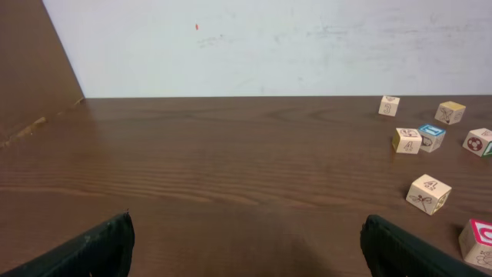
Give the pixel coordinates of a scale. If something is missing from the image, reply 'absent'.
absent
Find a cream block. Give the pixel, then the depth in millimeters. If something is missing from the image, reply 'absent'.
x=428, y=193, 281 mm
